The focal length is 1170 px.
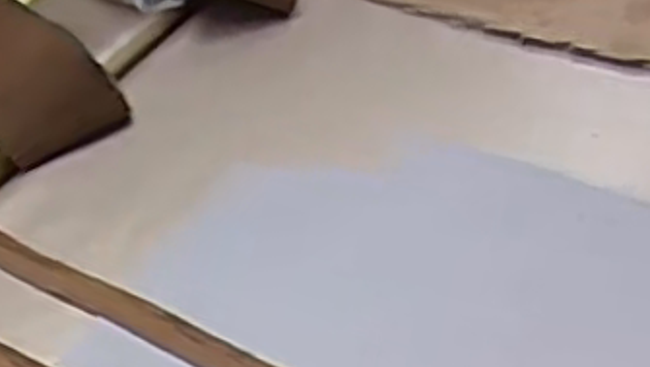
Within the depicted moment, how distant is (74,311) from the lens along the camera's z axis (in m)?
0.53

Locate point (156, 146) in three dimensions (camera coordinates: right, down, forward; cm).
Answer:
(-8.9, -2.0, 61.7)

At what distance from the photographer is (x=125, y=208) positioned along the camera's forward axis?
0.58 meters

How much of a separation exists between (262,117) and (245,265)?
0.368 ft

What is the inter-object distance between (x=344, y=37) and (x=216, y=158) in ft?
0.42

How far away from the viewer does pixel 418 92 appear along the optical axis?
2.130 feet

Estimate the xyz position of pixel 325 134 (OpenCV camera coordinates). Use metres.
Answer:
(0.000, -0.026, 0.623)

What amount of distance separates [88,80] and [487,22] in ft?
0.76

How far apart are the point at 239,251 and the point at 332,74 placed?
0.485 ft

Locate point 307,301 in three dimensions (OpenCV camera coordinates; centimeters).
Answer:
(-0.8, 5.4, 53.3)

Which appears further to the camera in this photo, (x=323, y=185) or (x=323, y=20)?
(x=323, y=20)

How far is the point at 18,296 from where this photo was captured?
53.9 cm

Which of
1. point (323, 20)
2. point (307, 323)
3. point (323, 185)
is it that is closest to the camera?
point (307, 323)

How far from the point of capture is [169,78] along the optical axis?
0.66m

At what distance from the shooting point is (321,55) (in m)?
0.68

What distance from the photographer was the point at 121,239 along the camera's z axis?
0.57 metres

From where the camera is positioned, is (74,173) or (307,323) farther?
(74,173)

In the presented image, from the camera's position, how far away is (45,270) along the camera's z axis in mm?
553

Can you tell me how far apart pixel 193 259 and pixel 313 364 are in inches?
3.33

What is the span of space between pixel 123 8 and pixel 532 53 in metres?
0.24

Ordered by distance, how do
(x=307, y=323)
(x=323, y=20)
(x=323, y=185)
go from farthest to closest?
1. (x=323, y=20)
2. (x=323, y=185)
3. (x=307, y=323)

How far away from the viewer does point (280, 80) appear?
2.161 feet

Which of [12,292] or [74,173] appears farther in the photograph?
[74,173]
